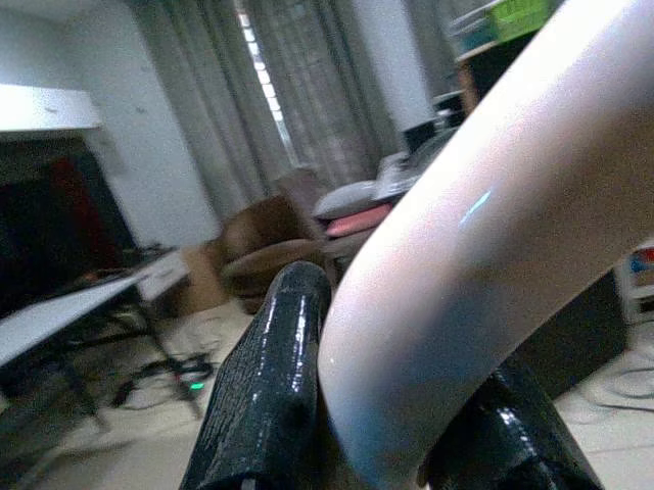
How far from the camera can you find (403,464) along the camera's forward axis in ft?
0.20

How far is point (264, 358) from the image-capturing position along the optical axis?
0.198 feet

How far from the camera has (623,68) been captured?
5.9 centimetres

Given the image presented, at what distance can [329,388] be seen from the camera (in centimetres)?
6.0

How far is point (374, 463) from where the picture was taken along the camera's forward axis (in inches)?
2.36

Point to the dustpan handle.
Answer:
(480,266)

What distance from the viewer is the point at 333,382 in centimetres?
6.0

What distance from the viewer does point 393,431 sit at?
5.9cm
